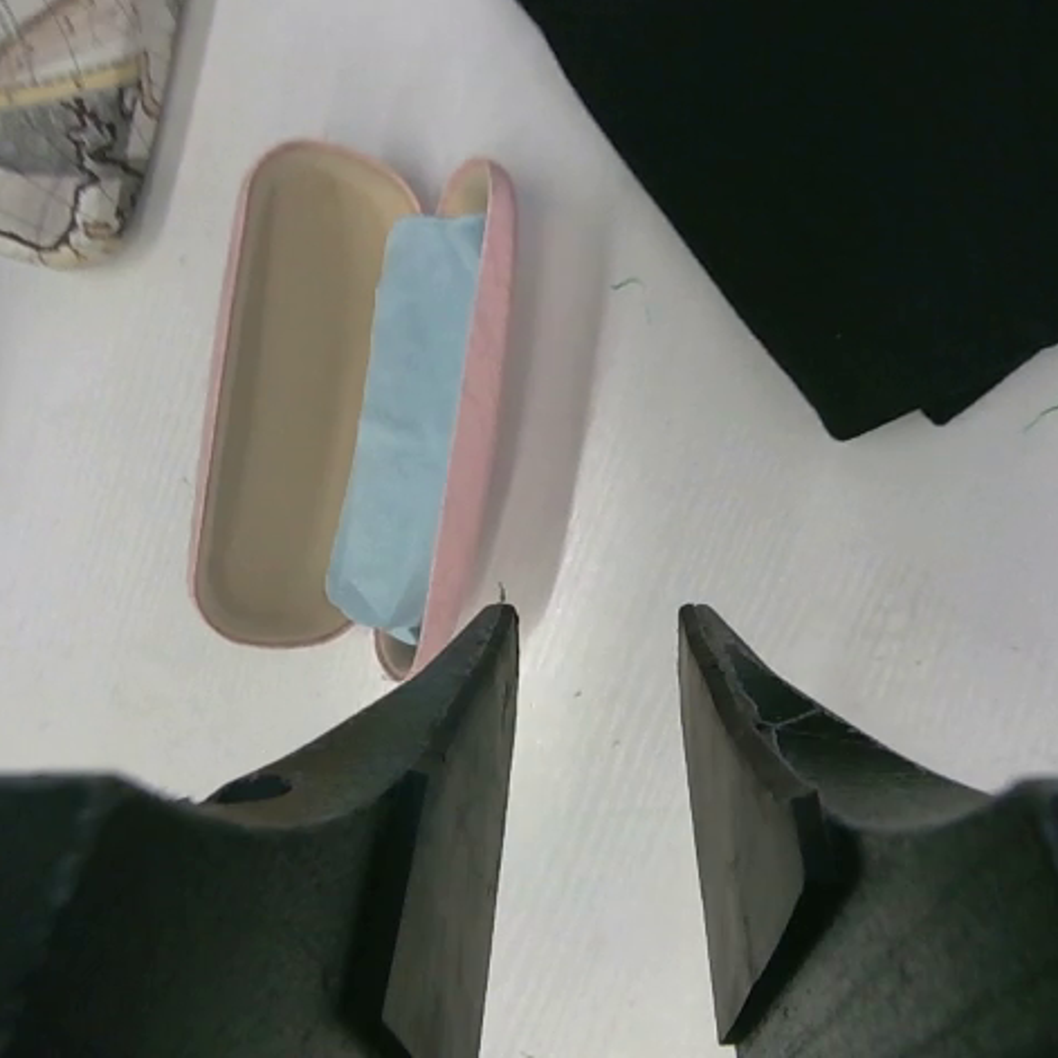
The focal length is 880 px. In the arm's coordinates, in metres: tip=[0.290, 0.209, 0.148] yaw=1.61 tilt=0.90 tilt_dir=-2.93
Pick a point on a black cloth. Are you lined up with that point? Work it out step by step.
Black cloth: pixel (940, 180)
Where the gripper would land if lowered straight down: (689, 569)
Gap right in the picture ≈ 0.073 m
Gap up in the picture ≈ 0.112 m
Picture right, in the arm's axes = (cos(yaw), sin(yaw)) = (cos(1.61), sin(1.61)) = (-0.039, 0.999)
Picture up, in the arm's axes = (-sin(yaw), cos(yaw)) = (-0.999, -0.039)
Move = gap right * picture right + gap up * picture up = 0.073 * (-0.039, 0.999) + 0.112 * (-0.999, -0.039) = (-0.115, 0.069) m
Goal = tip + move = (0.290, 0.209) + (-0.115, 0.069) = (0.175, 0.278) m
Length of the move = sqrt((-0.115)^2 + 0.069^2) = 0.134 m
Lined up (within 0.02 m)? 0.134 >= 0.02, so no
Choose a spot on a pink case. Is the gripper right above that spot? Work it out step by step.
Pink case: pixel (322, 205)
Where the gripper would land if lowered straight down: (689, 569)
Gap right in the picture ≈ -0.113 m
Gap up in the picture ≈ 0.115 m
Picture right, in the arm's axes = (cos(yaw), sin(yaw)) = (cos(1.61), sin(1.61)) = (-0.039, 0.999)
Picture up, in the arm's axes = (-sin(yaw), cos(yaw)) = (-0.999, -0.039)
Move = gap right * picture right + gap up * picture up = -0.113 * (-0.039, 0.999) + 0.115 * (-0.999, -0.039) = (-0.110, -0.117) m
Goal = tip + move = (0.290, 0.209) + (-0.110, -0.117) = (0.180, 0.092) m
Length of the move = sqrt((-0.110)^2 + (-0.117)^2) = 0.161 m
Lined up (within 0.02 m)? 0.161 >= 0.02, so no
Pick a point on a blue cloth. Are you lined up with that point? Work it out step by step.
Blue cloth: pixel (380, 562)
Where the gripper would land if lowered straight down: (689, 569)
Gap right in the picture ≈ -0.103 m
Gap up in the picture ≈ 0.001 m
Picture right, in the arm's axes = (cos(yaw), sin(yaw)) = (cos(1.61), sin(1.61)) = (-0.039, 0.999)
Picture up, in the arm's axes = (-sin(yaw), cos(yaw)) = (-0.999, -0.039)
Move = gap right * picture right + gap up * picture up = -0.103 * (-0.039, 0.999) + 0.001 * (-0.999, -0.039) = (0.003, -0.103) m
Goal = tip + move = (0.290, 0.209) + (0.003, -0.103) = (0.293, 0.106) m
Length of the move = sqrt(0.003^2 + (-0.103)^2) = 0.103 m
Lined up (within 0.02 m)? 0.103 >= 0.02, so no
